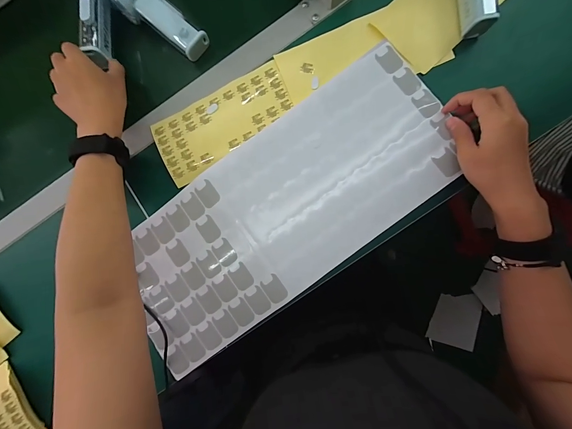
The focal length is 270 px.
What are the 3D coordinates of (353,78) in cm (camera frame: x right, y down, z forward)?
(8.7, -17.6, 34.7)

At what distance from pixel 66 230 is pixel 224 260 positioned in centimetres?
16.5

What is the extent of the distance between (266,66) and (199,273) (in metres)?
0.300

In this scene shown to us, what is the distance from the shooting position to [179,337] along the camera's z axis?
349 millimetres

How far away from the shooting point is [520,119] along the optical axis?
0.275 metres

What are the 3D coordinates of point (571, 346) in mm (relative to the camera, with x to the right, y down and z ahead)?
(282, 131, 265)

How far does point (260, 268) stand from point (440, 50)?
1.221ft

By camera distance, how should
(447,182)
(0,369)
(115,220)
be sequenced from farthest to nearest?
(0,369)
(447,182)
(115,220)

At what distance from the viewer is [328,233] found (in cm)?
33.9

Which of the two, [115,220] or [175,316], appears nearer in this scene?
[115,220]

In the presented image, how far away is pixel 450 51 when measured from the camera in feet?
1.160

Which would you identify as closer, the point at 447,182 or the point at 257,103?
the point at 447,182

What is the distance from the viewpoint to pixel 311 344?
1.408ft

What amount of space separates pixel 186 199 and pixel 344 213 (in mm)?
207

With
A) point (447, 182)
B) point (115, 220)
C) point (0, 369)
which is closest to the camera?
point (115, 220)

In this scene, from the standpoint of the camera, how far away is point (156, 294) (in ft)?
1.165

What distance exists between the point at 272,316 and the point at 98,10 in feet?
1.569

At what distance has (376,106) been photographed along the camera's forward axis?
0.340 meters

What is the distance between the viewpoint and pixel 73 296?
0.242m

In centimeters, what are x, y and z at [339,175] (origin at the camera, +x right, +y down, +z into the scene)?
(6.8, -5.0, 34.2)

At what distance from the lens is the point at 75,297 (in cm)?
24.2

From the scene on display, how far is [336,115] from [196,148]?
0.640 feet
